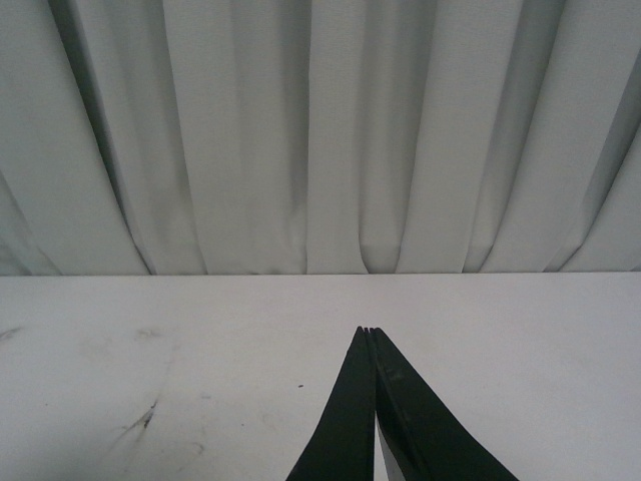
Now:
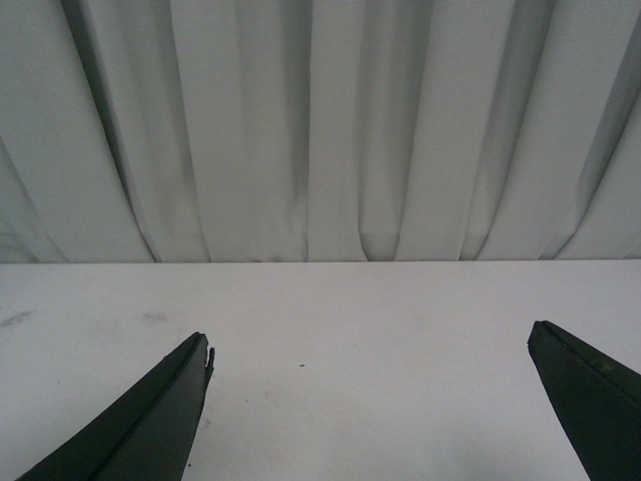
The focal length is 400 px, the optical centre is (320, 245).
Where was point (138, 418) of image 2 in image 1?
on the gripper
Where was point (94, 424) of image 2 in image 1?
on the gripper
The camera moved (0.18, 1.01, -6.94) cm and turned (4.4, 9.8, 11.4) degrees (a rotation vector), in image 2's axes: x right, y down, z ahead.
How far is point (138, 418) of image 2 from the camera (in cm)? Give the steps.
Same point in image 1: it moves with the camera, so can't triangulate
Depth by eye ≈ 7.3 cm
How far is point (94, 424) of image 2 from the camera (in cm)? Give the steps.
Same point in image 1: it moves with the camera, so can't triangulate
Depth by eye ≈ 7.2 cm
